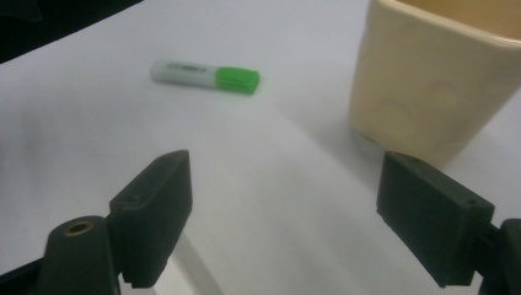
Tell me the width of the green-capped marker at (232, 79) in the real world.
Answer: 2.2 cm.
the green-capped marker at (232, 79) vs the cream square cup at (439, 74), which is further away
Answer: The green-capped marker.
